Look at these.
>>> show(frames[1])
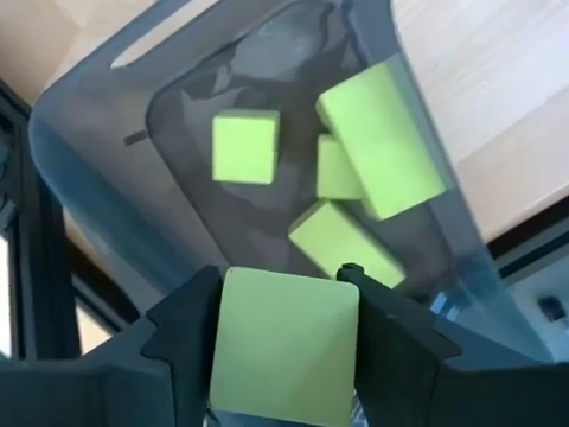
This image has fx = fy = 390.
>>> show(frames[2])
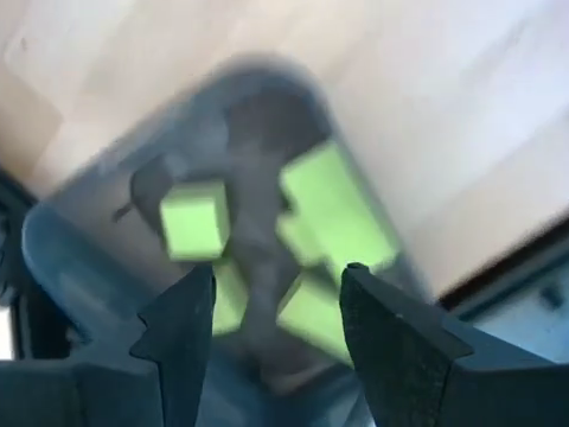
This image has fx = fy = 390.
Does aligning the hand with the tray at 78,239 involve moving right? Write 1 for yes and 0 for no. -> 0
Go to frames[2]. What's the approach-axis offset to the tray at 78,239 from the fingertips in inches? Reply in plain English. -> Looking down the gripper's axis, the fingertips are behind the tray at 78,239 by 4.9 in.
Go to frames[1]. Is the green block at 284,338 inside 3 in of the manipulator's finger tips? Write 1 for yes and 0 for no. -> 1
